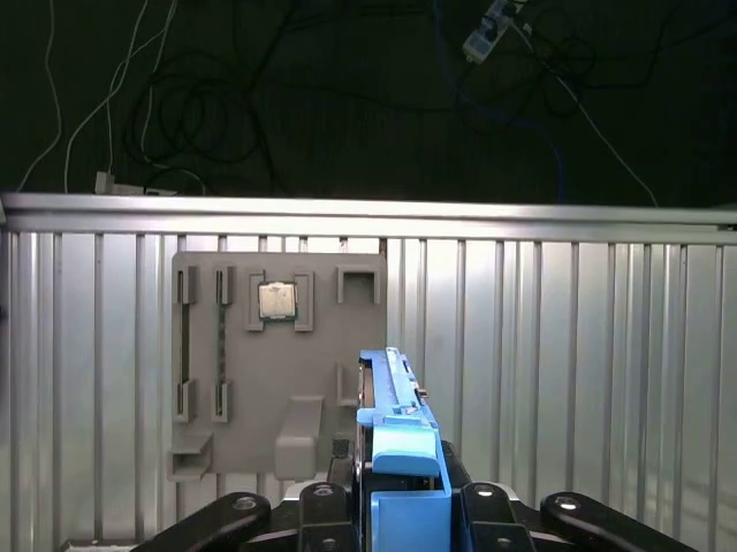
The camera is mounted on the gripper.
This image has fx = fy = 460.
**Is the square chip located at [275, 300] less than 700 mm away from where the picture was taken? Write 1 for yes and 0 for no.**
1

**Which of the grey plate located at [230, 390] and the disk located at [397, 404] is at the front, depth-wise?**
The disk is nearer the lens.

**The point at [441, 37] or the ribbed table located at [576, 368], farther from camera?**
The more distant is the point at [441, 37].

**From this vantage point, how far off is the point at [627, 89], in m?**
It's roughly 1.330 m from the lens.

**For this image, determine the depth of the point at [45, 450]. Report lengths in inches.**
About 17.5 in.

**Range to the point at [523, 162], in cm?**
Somewhere near 132.2 cm.

